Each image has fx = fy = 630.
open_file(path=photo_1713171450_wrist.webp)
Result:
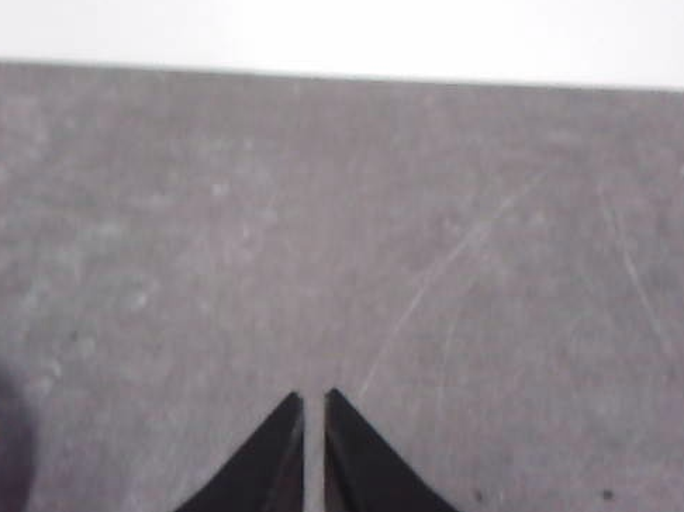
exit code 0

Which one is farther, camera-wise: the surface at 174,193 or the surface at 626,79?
Probably the surface at 626,79.
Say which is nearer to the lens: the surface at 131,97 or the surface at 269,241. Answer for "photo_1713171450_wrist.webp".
Pretty sure it's the surface at 269,241.
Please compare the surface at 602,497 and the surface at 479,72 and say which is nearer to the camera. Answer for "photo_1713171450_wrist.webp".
The nearer one is the surface at 602,497.
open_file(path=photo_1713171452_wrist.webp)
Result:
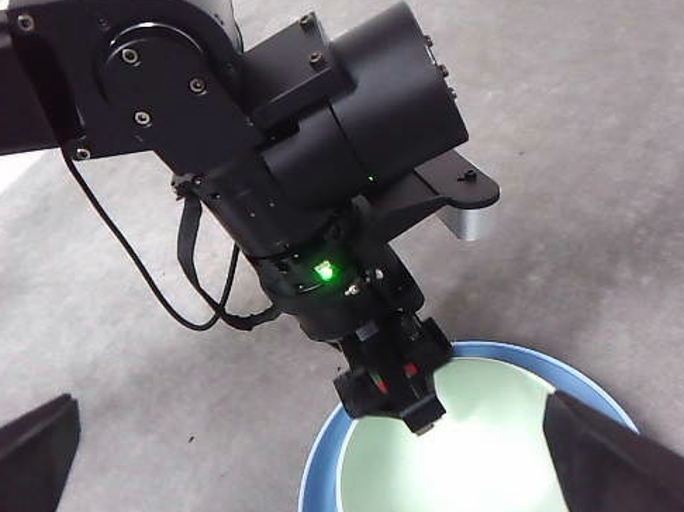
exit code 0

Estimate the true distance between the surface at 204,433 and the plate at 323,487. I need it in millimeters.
Estimated: 118 mm.
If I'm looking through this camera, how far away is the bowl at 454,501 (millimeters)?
I'd say 368 mm.
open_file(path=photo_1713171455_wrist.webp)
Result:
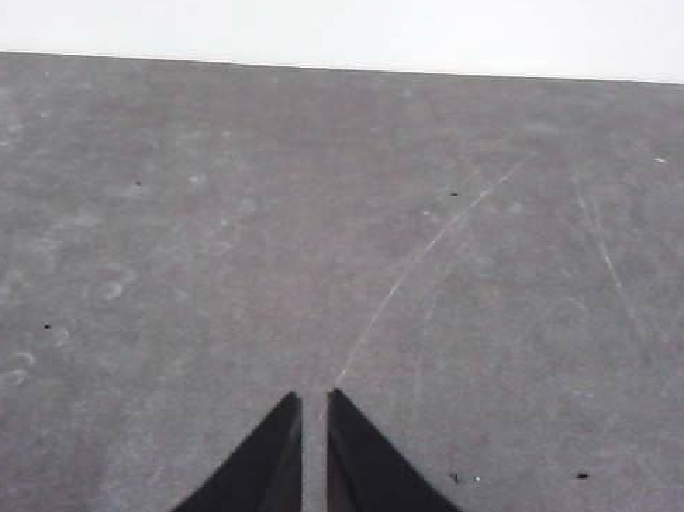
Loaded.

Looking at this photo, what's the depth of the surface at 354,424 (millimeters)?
Somewhere near 106 mm.
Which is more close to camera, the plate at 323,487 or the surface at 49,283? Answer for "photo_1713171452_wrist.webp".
Pretty sure it's the plate at 323,487.
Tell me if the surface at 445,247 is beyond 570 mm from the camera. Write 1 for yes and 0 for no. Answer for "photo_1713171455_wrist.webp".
0
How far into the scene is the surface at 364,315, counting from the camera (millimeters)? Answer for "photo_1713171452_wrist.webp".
Depth: 301 mm.
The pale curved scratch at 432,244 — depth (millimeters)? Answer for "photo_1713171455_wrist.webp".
Roughly 414 mm from the viewpoint.
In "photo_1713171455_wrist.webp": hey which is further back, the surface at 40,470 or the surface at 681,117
That's the surface at 681,117.
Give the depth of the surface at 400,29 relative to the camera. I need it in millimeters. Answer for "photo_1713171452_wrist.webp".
The surface at 400,29 sits about 229 mm away.
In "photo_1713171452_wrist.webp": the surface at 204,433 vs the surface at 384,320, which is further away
Looks like the surface at 204,433.
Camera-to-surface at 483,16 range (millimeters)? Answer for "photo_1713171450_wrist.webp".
The surface at 483,16 sits about 684 mm away.
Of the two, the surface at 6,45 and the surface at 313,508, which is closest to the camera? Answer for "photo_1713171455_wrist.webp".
The closer one is the surface at 313,508.
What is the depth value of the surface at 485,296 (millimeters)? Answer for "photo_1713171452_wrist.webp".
470 mm.
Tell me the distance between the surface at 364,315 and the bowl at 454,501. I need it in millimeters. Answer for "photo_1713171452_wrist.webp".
~142 mm
